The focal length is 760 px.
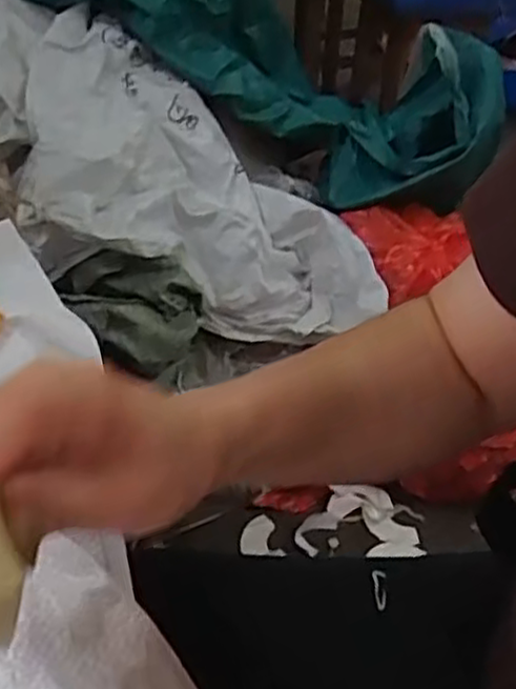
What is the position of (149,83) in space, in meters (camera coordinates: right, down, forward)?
(-0.184, -0.443, 1.278)

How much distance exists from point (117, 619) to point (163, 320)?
2.259 feet

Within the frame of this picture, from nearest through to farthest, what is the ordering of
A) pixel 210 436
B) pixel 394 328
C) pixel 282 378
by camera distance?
1. pixel 210 436
2. pixel 282 378
3. pixel 394 328

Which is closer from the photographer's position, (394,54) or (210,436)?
(210,436)

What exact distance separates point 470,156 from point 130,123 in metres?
0.580

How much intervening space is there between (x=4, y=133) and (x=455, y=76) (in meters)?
0.788

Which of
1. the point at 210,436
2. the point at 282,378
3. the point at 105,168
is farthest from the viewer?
the point at 105,168

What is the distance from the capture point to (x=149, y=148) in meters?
1.165

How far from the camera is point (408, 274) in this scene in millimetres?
1209

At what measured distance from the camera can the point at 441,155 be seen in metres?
1.324

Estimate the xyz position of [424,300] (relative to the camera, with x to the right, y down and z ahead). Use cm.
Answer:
(8.6, -2.3, 40.0)

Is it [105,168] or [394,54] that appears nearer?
[105,168]

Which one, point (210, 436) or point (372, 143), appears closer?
point (210, 436)

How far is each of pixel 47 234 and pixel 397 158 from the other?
2.380 feet

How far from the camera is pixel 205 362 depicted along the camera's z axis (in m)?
1.150

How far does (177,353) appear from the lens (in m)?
1.064

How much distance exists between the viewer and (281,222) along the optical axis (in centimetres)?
124.9

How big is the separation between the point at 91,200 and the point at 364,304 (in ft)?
1.374

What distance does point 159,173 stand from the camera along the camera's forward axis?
118.4 cm

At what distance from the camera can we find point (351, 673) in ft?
1.725

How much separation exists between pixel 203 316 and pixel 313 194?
39.6cm

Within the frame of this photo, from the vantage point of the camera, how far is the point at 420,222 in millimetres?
1346

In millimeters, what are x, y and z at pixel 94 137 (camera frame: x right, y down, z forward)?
(-238, -301, 1090)
